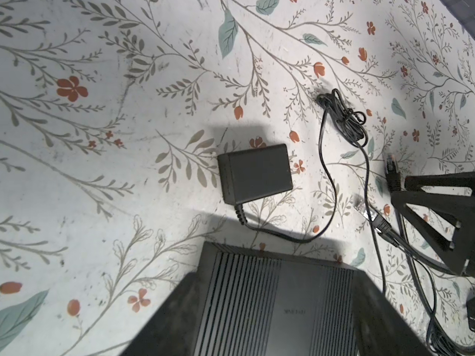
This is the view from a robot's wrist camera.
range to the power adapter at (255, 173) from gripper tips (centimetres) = 9.4
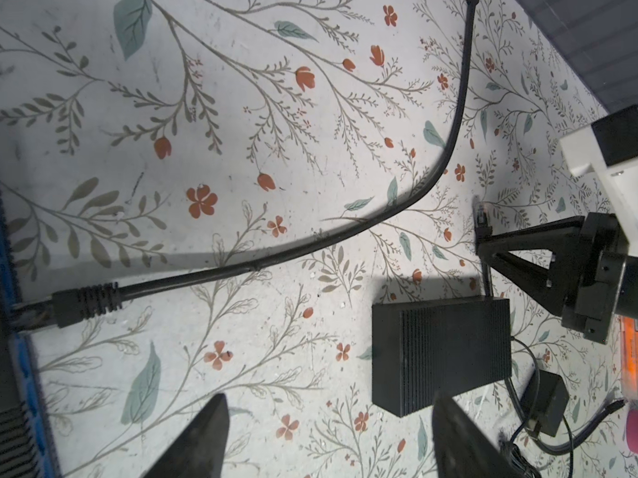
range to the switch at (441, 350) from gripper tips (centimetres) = 15.9
